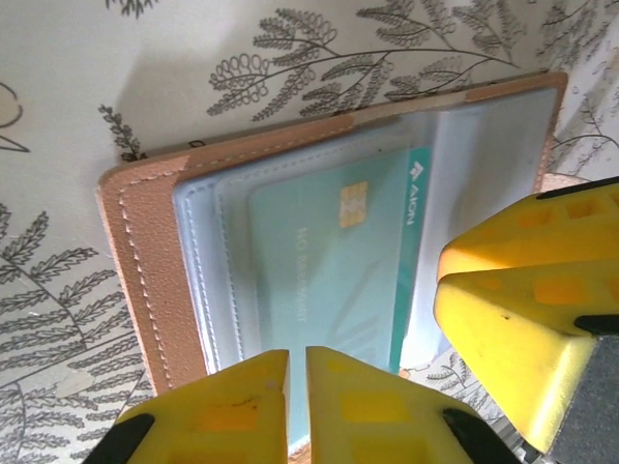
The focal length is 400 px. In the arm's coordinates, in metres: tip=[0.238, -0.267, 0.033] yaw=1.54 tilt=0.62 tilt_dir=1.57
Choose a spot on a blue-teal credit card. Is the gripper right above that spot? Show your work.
Blue-teal credit card: pixel (336, 232)
Where the gripper would land: (273, 341)
Error right in the picture ≈ 0.019 m
Error up in the picture ≈ 0.026 m
Picture right, in the arm's axes = (cos(yaw), sin(yaw)) = (cos(1.54), sin(1.54)) = (0.031, 1.000)
Picture up, in the arm's axes = (-sin(yaw), cos(yaw)) = (-1.000, 0.031)
Move = error right × picture right + error up × picture up = 0.019 × (0.031, 1.000) + 0.026 × (-1.000, 0.031) = (-0.025, 0.020) m
Goal = tip + move = (0.238, -0.267) + (-0.025, 0.020) = (0.213, -0.247) m
Distance to move = √((-0.025)² + 0.020²) = 0.032 m
Lined up (within 0.02 m)? 0.032 ≥ 0.02, so no
